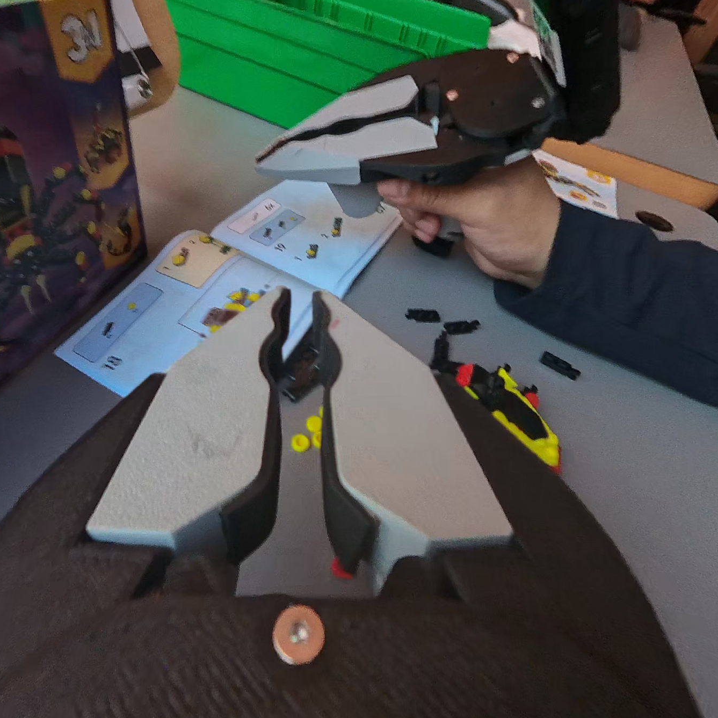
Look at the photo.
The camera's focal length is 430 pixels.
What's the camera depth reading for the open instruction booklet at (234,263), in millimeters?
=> About 249 millimeters.
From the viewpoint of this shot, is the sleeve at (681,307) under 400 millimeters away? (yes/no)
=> Yes
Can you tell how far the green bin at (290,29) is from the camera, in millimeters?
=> Roughly 348 millimeters.
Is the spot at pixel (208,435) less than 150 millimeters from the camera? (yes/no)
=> Yes
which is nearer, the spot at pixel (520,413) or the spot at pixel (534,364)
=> The spot at pixel (520,413) is closer.
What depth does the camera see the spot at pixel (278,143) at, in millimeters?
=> The spot at pixel (278,143) sits about 240 millimeters away.
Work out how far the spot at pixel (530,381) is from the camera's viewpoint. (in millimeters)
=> About 274 millimeters from the camera.
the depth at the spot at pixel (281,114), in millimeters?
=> 411 millimeters, roughly.
